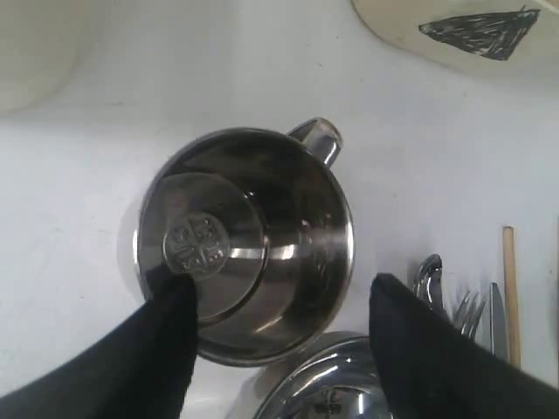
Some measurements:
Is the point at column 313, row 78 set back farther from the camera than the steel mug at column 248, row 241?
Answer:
Yes.
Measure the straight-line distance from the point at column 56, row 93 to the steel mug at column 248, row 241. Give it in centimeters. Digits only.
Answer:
11.9
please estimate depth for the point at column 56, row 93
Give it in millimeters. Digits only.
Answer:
210
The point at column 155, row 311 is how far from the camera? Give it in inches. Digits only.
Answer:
3.7
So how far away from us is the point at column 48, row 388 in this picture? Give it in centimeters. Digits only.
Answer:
6.7
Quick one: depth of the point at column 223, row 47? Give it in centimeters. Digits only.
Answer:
25.7
